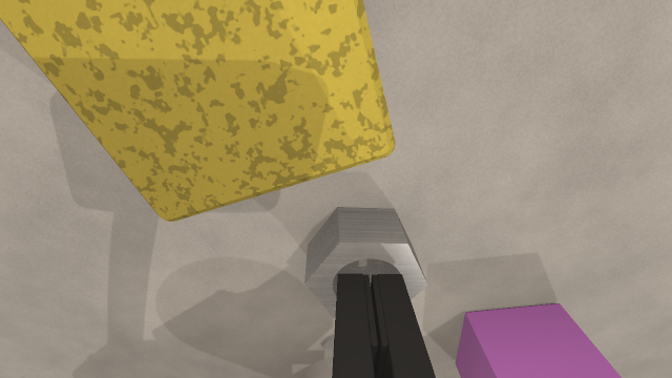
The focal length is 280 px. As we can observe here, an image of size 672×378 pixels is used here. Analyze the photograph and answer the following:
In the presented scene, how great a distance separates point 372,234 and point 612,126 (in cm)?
8.9

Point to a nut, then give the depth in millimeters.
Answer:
(357,243), 90 millimeters

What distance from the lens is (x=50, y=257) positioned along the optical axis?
0.379ft

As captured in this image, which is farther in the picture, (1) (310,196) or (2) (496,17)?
(1) (310,196)

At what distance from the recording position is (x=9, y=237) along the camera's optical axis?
11.0 centimetres

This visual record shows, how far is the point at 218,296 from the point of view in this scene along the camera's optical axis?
0.131 meters

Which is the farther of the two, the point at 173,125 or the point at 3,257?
the point at 3,257

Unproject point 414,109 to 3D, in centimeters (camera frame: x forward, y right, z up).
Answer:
(9.0, 2.5, 2.5)

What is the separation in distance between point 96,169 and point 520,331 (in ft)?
0.609

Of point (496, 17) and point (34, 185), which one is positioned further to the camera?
point (34, 185)

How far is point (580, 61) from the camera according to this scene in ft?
0.275

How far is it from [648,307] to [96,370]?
300mm

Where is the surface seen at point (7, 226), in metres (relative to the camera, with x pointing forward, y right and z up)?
(0.107, -0.125, -0.014)

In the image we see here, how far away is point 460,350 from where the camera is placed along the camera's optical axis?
0.154 metres

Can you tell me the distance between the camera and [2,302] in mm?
128

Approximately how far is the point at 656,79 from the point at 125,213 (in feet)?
0.607

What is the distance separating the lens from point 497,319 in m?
0.136

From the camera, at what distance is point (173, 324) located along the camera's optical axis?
140 millimetres
